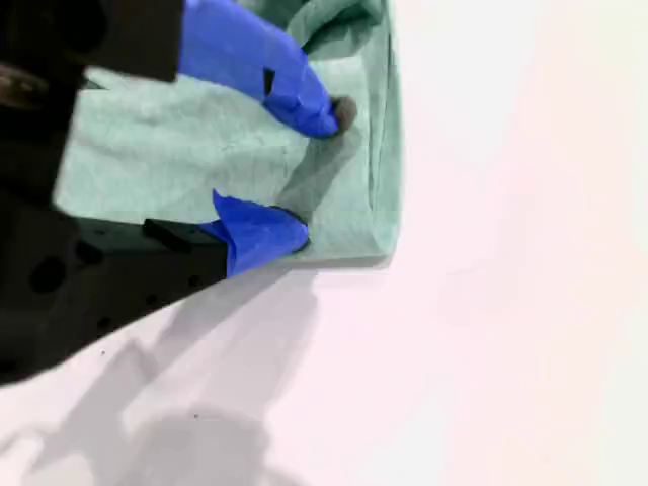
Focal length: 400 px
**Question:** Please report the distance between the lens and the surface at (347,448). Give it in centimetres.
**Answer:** 14.6cm.

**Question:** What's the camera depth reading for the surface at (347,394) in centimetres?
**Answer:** 15.1cm.

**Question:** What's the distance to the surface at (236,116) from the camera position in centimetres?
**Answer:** 15.3cm.

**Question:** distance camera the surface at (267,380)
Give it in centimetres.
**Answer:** 15.8cm.

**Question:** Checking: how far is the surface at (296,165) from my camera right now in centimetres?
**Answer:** 14.4cm.

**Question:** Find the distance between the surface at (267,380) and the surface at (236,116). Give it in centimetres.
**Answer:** 10.4cm.

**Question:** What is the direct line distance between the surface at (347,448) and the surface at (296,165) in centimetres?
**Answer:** 10.5cm.

